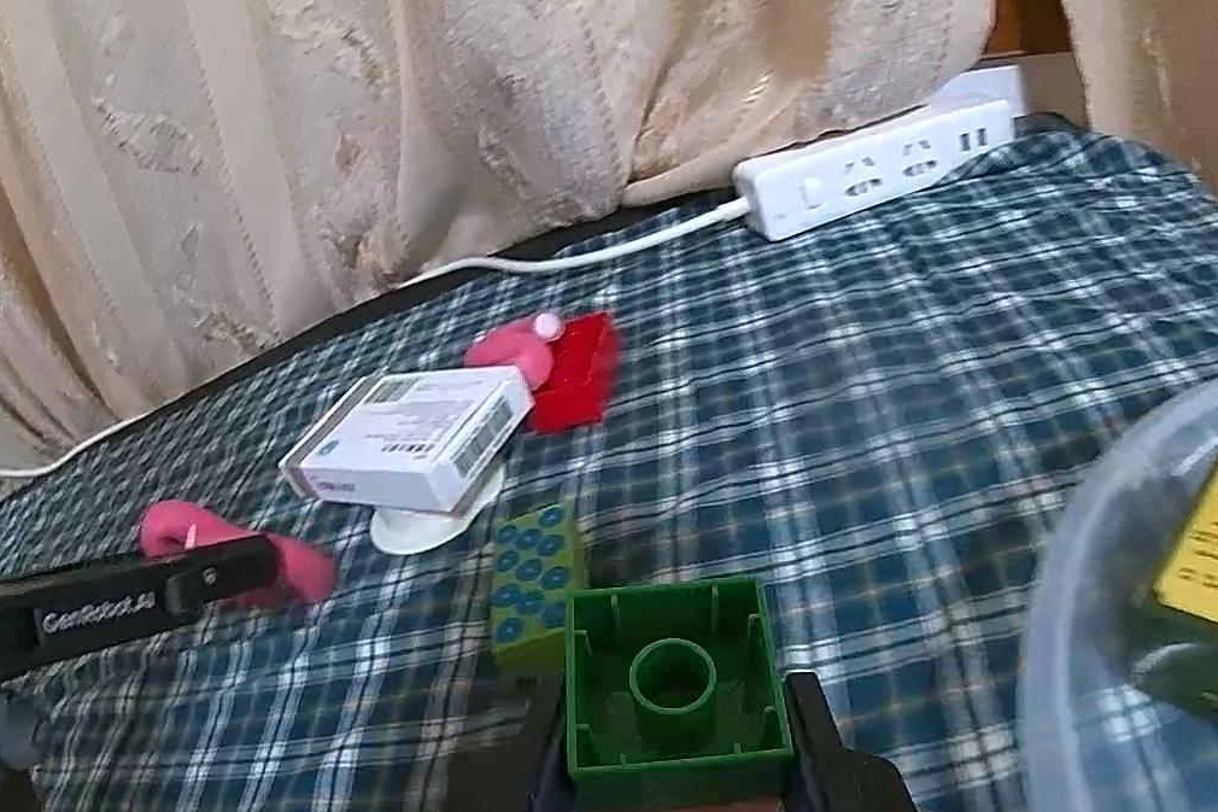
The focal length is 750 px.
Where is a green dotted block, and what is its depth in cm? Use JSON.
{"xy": [536, 548], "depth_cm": 24.2}
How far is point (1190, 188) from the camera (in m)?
0.334
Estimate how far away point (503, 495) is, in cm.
29.7
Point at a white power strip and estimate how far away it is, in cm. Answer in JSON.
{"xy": [817, 183], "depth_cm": 39.0}
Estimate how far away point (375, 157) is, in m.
0.458
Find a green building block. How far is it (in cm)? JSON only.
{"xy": [636, 689], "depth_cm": 10.1}
